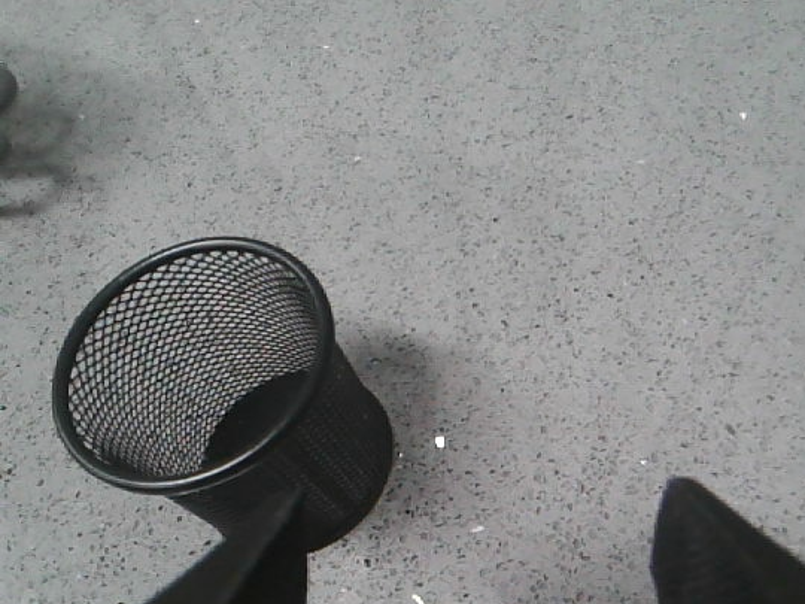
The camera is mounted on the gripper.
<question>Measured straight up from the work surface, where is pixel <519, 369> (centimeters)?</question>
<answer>0.0</answer>
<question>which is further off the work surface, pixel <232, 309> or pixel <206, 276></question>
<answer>pixel <206, 276></answer>
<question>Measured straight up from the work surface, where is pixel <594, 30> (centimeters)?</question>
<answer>0.0</answer>
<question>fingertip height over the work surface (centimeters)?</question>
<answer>16.8</answer>
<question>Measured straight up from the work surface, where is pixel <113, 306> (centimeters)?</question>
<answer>9.0</answer>
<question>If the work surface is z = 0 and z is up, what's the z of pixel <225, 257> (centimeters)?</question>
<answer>9.2</answer>
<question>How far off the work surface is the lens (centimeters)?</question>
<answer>28.4</answer>
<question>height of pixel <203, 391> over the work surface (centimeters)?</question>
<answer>2.9</answer>
